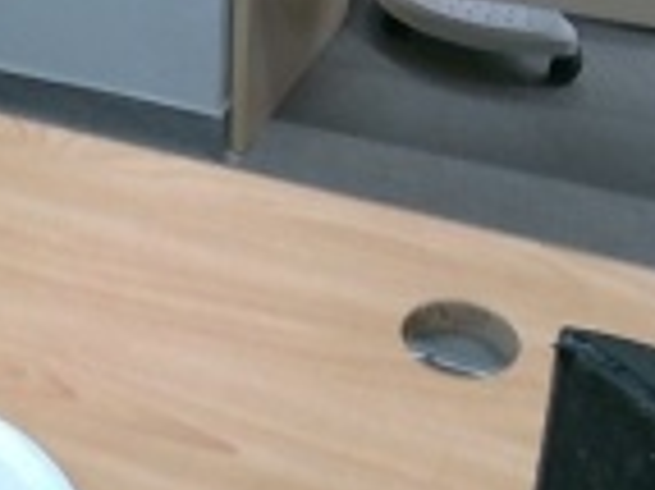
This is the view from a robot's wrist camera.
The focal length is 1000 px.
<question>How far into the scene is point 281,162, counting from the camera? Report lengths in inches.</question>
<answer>Roughly 66.3 inches.</answer>
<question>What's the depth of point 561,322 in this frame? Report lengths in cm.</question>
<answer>Roughly 46.4 centimetres.</answer>
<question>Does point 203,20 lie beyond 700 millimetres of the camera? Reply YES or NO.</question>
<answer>YES</answer>
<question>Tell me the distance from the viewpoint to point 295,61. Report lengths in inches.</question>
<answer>Maybe 73.2 inches.</answer>
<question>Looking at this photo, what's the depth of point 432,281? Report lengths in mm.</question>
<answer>It's about 480 millimetres away.</answer>
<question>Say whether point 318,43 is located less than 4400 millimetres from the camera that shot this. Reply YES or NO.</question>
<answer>YES</answer>
